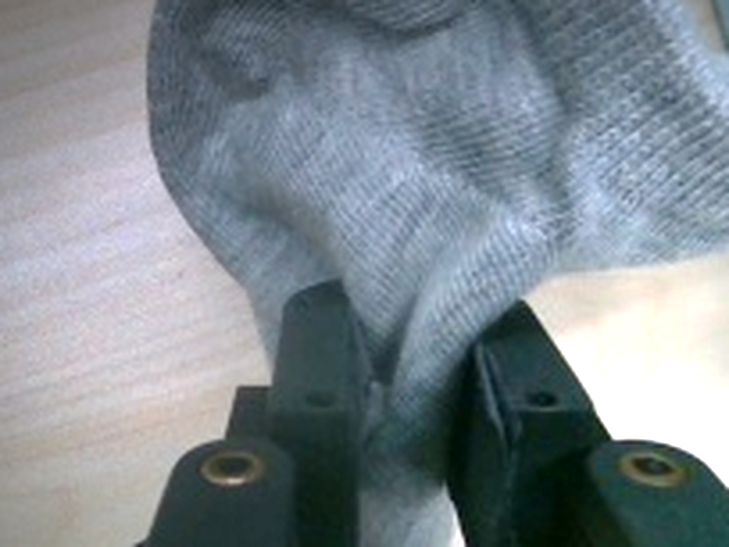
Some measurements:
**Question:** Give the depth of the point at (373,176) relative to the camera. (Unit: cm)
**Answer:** 9.4cm

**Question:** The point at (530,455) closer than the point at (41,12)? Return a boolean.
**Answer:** true

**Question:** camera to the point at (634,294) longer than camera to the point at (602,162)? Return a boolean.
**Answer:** true

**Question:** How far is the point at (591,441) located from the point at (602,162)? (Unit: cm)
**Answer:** 2.8cm

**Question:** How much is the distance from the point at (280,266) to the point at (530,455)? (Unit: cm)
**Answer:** 4.8cm

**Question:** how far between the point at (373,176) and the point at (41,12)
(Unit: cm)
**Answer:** 9.0cm

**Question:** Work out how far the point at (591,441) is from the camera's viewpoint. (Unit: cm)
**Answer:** 7.8cm

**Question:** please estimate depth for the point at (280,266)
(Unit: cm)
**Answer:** 11.0cm

